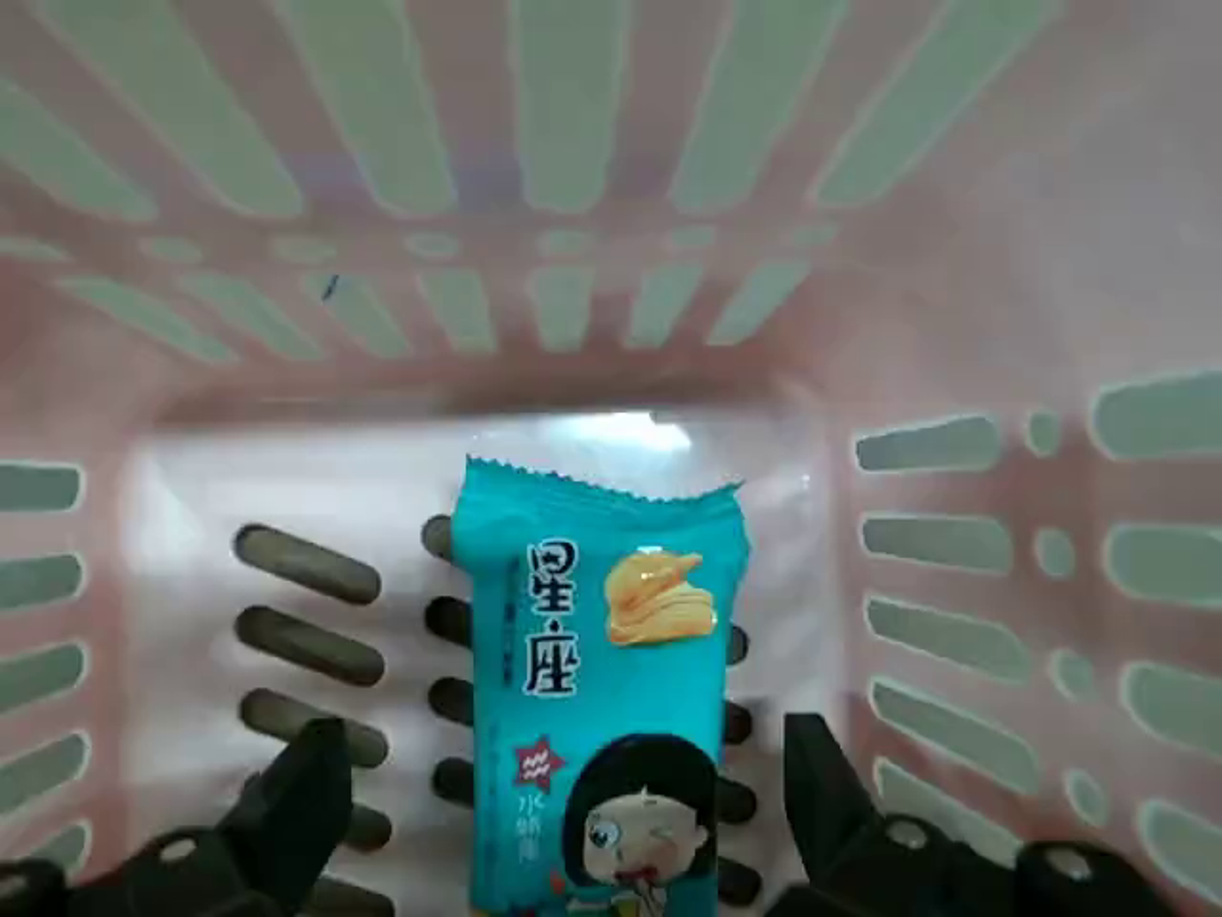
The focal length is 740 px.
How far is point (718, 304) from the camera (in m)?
0.123
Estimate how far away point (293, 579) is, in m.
0.164
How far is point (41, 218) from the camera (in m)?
0.082
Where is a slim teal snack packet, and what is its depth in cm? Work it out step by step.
Location: (594, 709)
Edges: (474, 686), (723, 708)
Apparent span = sqrt((723 - 474)^2 + (708 - 686)^2) = 250 px
Actual span ≈ 4.5 cm
Depth = focal length * actual span / apparent span = 740 * 4.5 / 250 = 13.3 cm
